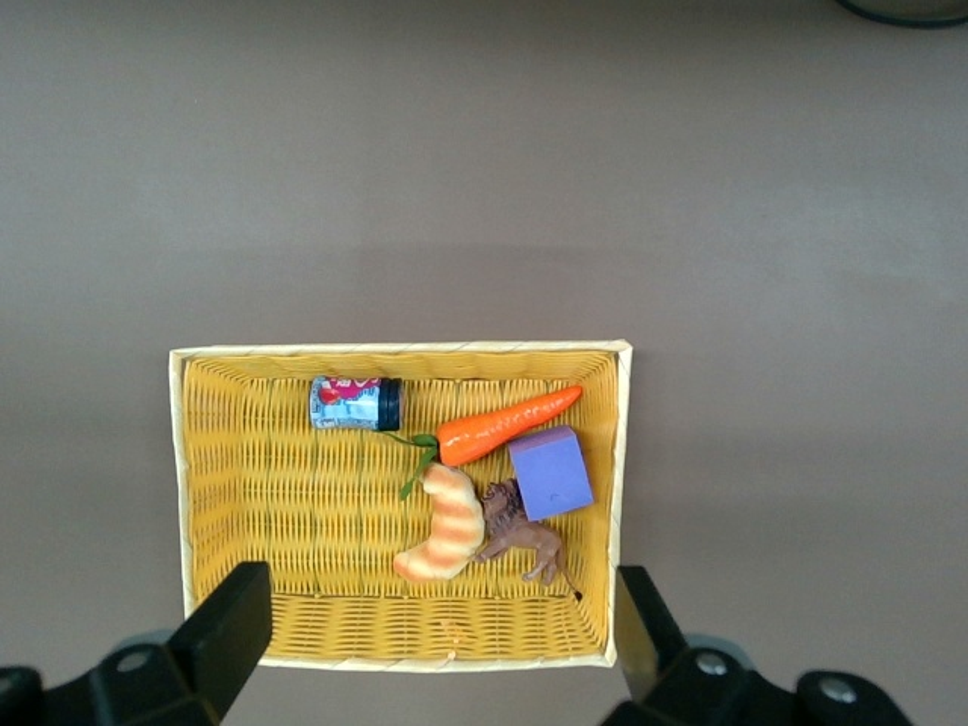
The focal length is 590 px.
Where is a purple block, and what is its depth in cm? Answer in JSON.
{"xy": [549, 465], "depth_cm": 50.5}
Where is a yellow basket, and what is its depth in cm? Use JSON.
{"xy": [291, 495], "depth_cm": 56.5}
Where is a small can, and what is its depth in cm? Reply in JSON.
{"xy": [341, 401], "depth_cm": 50.9}
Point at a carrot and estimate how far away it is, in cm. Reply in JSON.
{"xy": [465, 439], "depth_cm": 52.6}
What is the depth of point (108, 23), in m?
0.526
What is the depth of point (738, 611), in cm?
57.8
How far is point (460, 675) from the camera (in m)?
0.584
